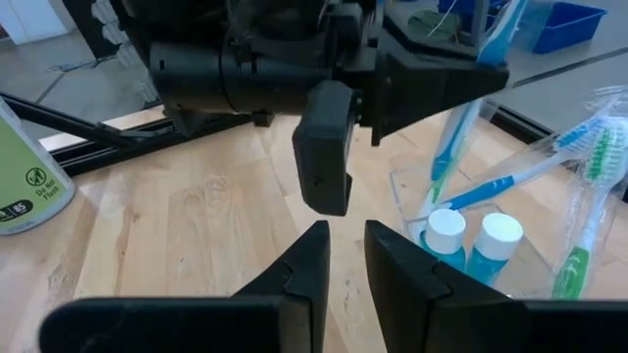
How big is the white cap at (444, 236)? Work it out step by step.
Actual span ≈ 2.9 cm
Edges: (441, 253), (449, 209)
Apparent span = √((449 - 441)² + (253 - 209)²) = 45 px
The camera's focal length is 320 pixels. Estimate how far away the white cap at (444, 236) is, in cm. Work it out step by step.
Distance = focal length × actual span / apparent span = 320 × 2.9 / 45 = 20.6 cm
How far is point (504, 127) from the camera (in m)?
0.415
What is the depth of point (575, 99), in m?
1.893
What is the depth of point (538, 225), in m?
0.299
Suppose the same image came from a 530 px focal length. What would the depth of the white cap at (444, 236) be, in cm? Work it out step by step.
Distance = focal length × actual span / apparent span = 530 × 2.9 / 45 = 34.2 cm
